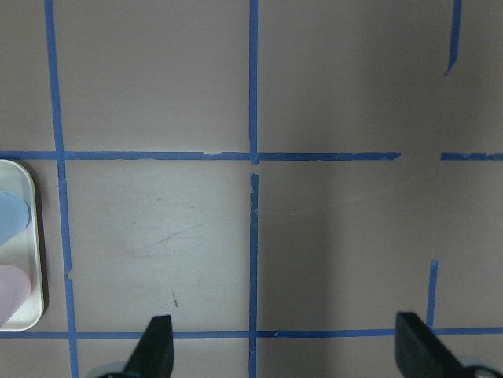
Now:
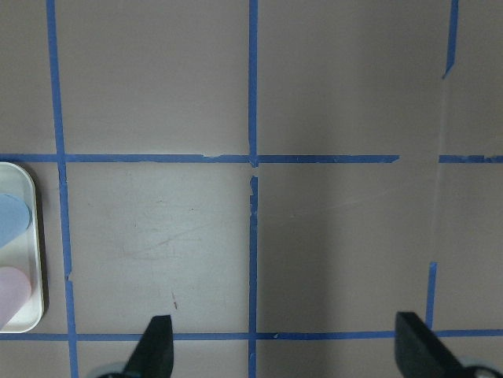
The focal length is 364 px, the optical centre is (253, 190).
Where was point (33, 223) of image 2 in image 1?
[32, 221]
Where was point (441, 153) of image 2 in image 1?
[443, 150]
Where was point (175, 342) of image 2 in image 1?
[175, 340]
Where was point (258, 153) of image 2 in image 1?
[258, 150]
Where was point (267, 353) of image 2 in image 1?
[267, 351]
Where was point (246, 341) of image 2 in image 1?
[246, 339]
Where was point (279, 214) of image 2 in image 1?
[279, 212]
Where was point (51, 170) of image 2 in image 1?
[50, 168]
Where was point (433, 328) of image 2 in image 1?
[434, 326]
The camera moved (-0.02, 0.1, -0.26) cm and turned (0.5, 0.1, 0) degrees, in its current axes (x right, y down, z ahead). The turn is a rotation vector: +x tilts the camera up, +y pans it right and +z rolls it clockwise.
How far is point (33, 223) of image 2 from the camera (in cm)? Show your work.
Match in image 1: (32, 221)
Lens distortion: small
Corrected for the turn = (32, 221) rotated by (-0.5, -0.1, 0) degrees = (31, 224)
Disparity in x = 31 - 33 = -2 px, too small to triangulate
Estimated depth ≈ 46.1 cm
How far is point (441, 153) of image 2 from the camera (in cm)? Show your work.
Match in image 1: (443, 150)
Lens distortion: small
Corrected for the turn = (443, 150) rotated by (-0.5, -0.1, 0) degrees = (442, 153)
Disparity in x = 442 - 441 = 1 px, too small to triangulate
Estimated depth ≈ 46.8 cm
